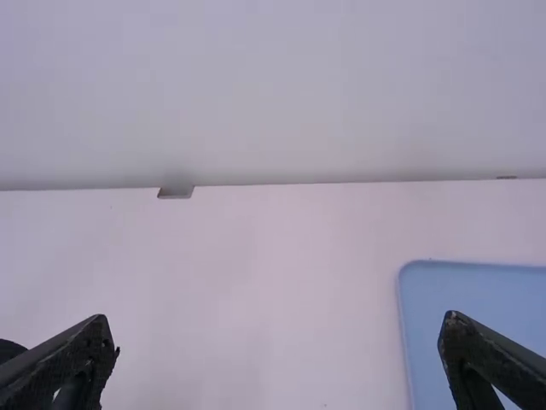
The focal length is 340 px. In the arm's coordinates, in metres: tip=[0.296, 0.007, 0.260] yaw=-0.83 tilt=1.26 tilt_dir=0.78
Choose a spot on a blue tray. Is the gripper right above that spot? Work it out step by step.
Blue tray: pixel (503, 296)
Going straight down, the gripper lands: below the picture
Gap right in the picture ≈ 0.250 m
Gap up in the picture ≈ 0.175 m
Picture right, in the arm's axes = (cos(yaw), sin(yaw)) = (cos(-0.83), sin(-0.83)) = (0.675, -0.738)
Picture up, in the arm's axes = (-sin(yaw), cos(yaw)) = (0.738, 0.675)
Move = gap right * picture right + gap up * picture up = 0.250 * (0.675, -0.738) + 0.175 * (0.738, 0.675) = (0.298, -0.066) m
Goal = tip + move = (0.296, 0.007) + (0.298, -0.066) = (0.594, -0.059) m
Length of the move = sqrt(0.298^2 + (-0.066)^2) = 0.305 m
Lined up (within 0.02 m)? 0.305 >= 0.02, so no
